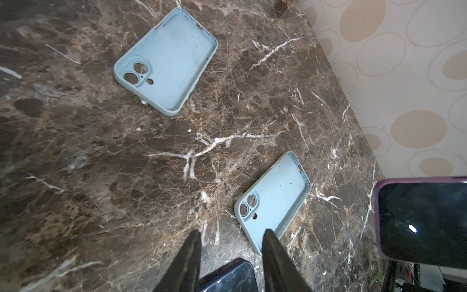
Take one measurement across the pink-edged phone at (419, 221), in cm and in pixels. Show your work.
Physical size ≈ 6.7 cm
Opposite edges: (419, 177), (419, 262)
Size in pixels = 262 − 177 = 85 px
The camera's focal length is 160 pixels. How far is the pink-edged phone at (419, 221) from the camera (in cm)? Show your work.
Depth = focal length × physical size / size in pixels = 160 × 6.7 / 85 = 12.6 cm
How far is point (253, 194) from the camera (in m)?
0.23
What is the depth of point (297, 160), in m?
0.28
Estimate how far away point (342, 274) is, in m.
0.28
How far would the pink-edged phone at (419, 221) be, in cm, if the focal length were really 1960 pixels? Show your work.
Depth = focal length × physical size / size in pixels = 1960 × 6.7 / 85 = 154.5 cm
